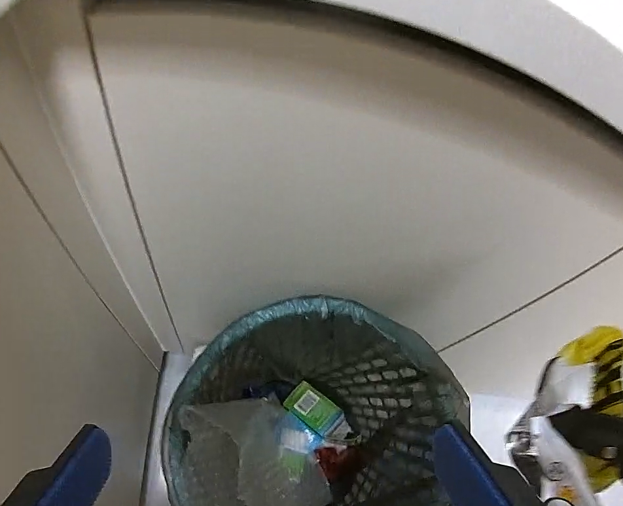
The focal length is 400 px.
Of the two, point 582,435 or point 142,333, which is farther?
point 142,333

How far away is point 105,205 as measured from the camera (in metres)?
0.288

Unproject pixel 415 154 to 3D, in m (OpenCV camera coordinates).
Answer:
(0.061, -0.058, 0.225)

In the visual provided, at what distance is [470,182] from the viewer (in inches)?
9.39

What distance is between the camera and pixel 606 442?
4.30 inches

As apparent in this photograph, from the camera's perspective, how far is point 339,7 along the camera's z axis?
0.524 feet

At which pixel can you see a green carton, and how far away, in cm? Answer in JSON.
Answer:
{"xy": [317, 408], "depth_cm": 52.6}

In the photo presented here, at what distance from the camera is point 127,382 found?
46.8cm

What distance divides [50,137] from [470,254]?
319 mm

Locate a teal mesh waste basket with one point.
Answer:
(425, 388)

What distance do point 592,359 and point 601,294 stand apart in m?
0.266

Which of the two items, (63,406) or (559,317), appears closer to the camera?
(63,406)

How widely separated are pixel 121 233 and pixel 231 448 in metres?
0.234

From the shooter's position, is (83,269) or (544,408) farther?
(83,269)

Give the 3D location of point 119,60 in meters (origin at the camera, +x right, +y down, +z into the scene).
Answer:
(-0.092, -0.101, 0.171)

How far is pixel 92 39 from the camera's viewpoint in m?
0.157

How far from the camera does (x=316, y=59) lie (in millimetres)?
175

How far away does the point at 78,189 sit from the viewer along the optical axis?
26.6 centimetres

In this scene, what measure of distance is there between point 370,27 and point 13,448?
0.309 m
